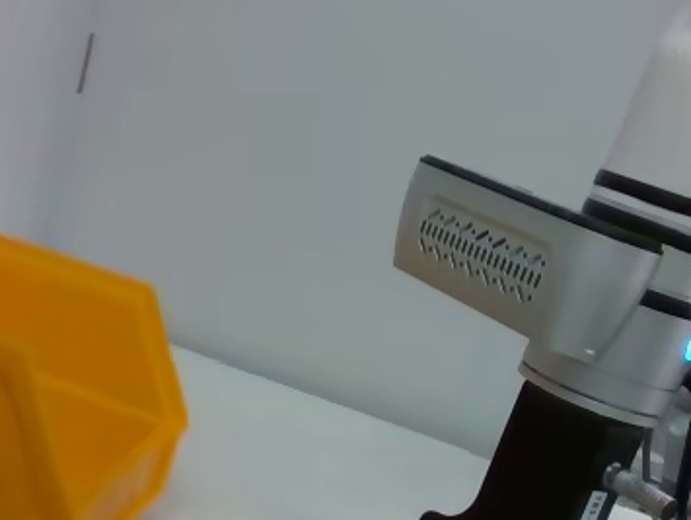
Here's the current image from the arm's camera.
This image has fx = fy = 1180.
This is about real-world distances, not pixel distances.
Prompt: How far from the spot at pixel (125, 297) is the spot at pixel (464, 139)?
Response: About 35.3 cm

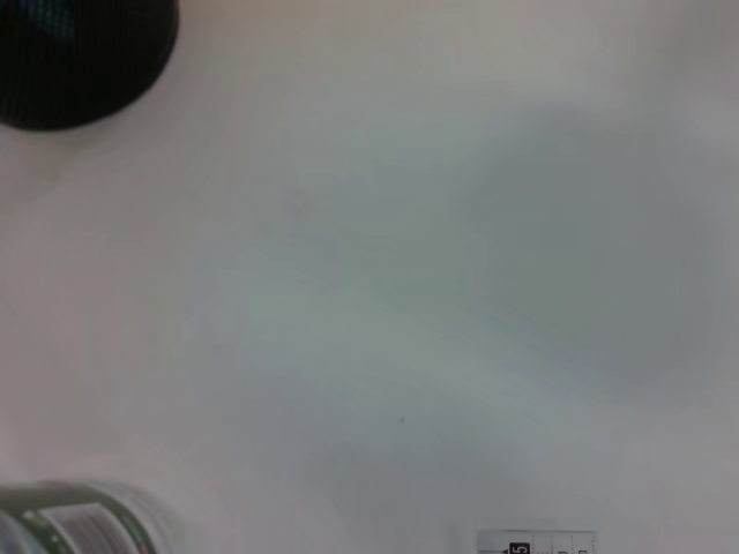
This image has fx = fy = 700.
Prompt: How far from the spot at pixel (178, 329) is the spot at pixel (521, 428)?
Response: About 10.5 cm

